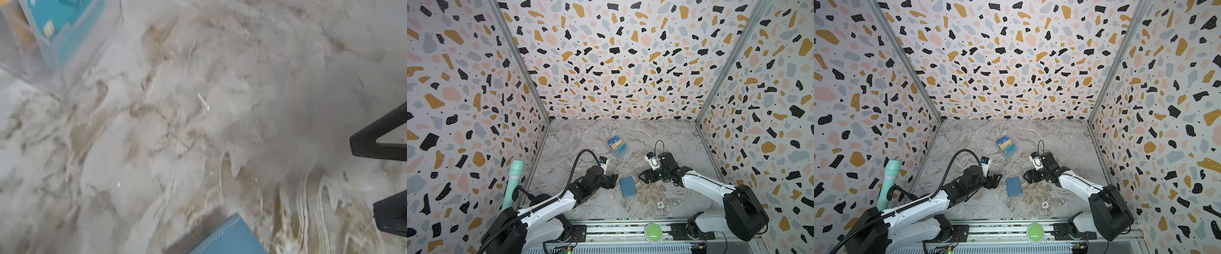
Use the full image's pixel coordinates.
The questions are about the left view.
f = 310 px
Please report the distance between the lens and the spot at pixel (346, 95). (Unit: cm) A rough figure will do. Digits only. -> 38
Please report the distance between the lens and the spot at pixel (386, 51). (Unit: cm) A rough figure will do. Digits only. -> 46
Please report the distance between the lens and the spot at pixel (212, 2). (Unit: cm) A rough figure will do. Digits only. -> 36
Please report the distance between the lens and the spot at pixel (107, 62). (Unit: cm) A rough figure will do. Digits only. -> 26
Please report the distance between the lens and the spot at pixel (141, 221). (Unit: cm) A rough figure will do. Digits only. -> 21
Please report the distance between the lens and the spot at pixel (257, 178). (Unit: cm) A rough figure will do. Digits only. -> 27
